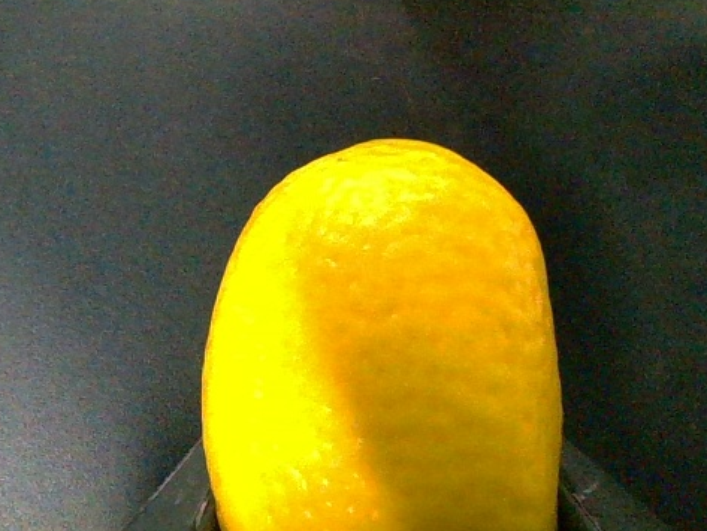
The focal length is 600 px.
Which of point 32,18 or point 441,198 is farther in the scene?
point 32,18

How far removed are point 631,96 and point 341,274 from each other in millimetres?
132

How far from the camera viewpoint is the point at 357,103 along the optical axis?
142mm

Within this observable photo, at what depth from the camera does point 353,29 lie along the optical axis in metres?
0.146

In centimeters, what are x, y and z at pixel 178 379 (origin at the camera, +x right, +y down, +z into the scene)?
(-3.5, 2.3, 11.8)

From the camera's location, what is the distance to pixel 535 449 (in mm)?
71

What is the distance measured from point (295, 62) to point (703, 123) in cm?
11.5

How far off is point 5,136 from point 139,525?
90 millimetres

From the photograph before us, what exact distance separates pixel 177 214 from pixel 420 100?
0.212ft

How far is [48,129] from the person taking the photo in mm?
122

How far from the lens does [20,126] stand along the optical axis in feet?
0.396

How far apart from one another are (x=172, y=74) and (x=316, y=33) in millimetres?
35

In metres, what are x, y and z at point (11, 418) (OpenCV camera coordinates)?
(-0.065, 0.029, 0.108)

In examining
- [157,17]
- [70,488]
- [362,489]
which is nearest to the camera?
[362,489]

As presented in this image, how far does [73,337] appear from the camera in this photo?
115 mm

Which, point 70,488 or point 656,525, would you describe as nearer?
point 656,525

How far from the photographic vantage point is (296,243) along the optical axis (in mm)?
72

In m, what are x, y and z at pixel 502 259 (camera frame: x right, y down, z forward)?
(0.018, -0.001, 0.073)

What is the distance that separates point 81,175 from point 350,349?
0.083 metres

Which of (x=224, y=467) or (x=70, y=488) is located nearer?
(x=224, y=467)

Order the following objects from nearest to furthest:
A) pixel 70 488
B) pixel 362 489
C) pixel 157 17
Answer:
pixel 362 489 < pixel 70 488 < pixel 157 17

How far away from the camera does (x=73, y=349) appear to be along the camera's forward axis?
0.114m

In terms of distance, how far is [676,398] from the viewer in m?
0.148
